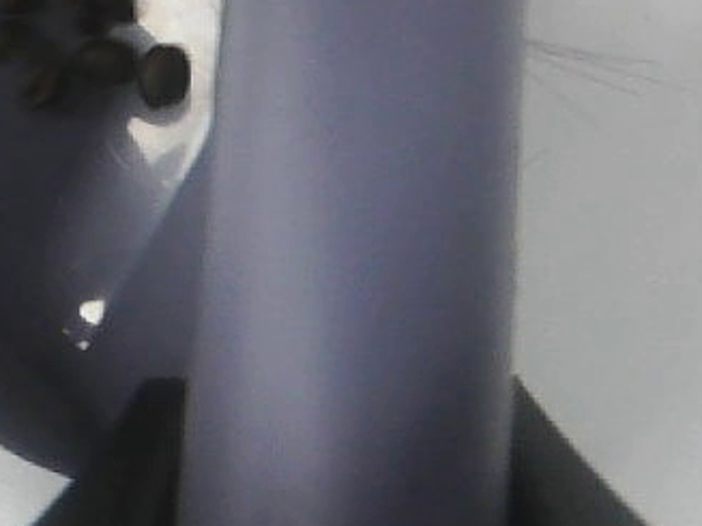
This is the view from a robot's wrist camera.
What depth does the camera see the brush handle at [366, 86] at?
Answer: 9.3 cm.
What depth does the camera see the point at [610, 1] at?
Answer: 17.9 cm.
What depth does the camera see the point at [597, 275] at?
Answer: 18.7 cm.
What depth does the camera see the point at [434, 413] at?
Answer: 9.4 cm.
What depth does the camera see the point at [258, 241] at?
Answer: 9.5 cm.
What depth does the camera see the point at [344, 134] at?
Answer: 9.3 cm.
